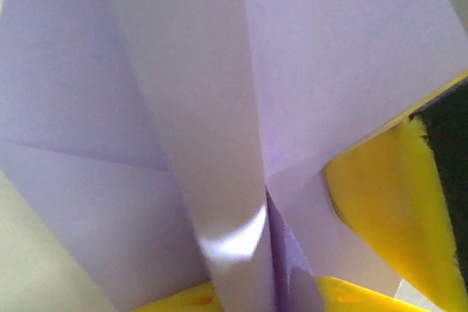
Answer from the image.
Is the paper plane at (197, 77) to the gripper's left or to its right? Left.
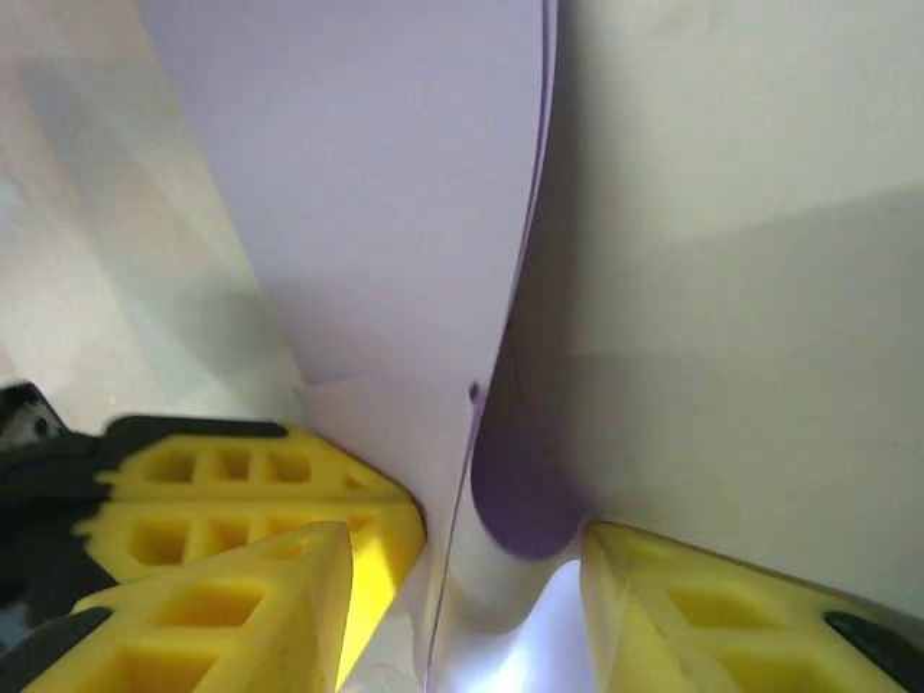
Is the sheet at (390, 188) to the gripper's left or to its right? Left.
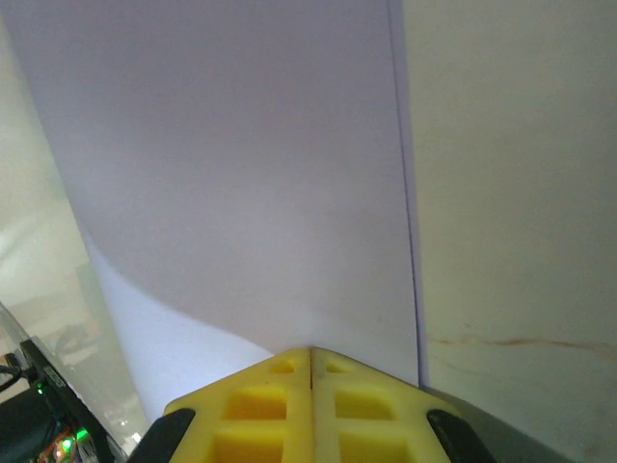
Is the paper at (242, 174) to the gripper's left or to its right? Left.
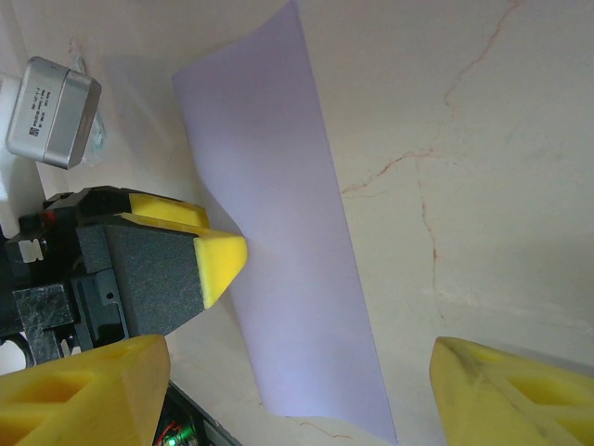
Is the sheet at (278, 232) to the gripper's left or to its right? Left.
